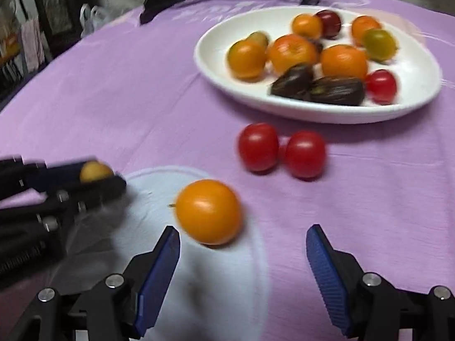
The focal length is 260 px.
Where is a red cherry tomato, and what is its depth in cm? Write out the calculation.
Position in the image: (258, 144)
Edges: (258, 123), (258, 171)
Size in the image = 171 - 123 = 48 px
Real size ≈ 3.1 cm
Depth = focal length × real size / size in the image = 260 × 3.1 / 48 = 16.8 cm
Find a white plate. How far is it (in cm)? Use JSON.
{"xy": [417, 69], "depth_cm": 21.5}
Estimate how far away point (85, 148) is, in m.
0.21
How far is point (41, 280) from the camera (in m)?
0.13
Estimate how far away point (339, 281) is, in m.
0.08
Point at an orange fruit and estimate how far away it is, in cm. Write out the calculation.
Position in the image: (207, 208)
Edges: (185, 187), (235, 237)
Size in the image = √((235 - 185)² + (237 - 187)²) = 71 px
Real size ≈ 3.8 cm
Depth = focal length × real size / size in the image = 260 × 3.8 / 71 = 13.9 cm
